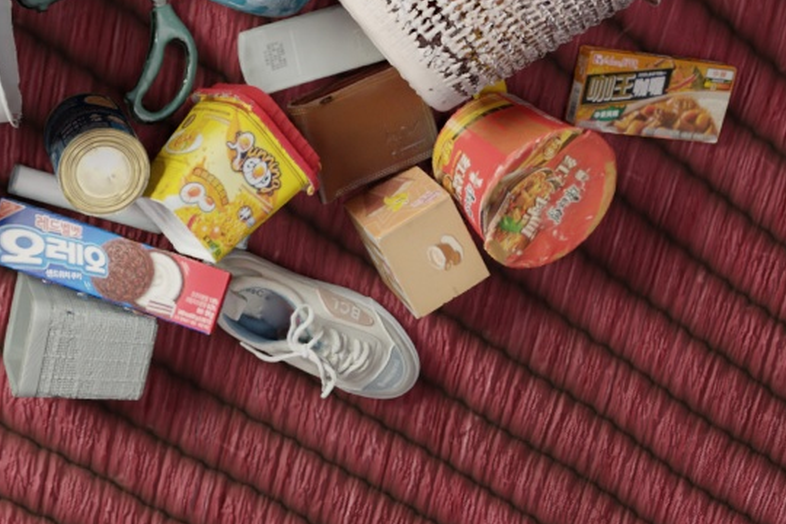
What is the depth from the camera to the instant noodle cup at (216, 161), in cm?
111.5
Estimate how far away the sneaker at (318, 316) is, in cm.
121.1
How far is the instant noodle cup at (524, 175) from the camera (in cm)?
117.9
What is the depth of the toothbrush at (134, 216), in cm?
116.8
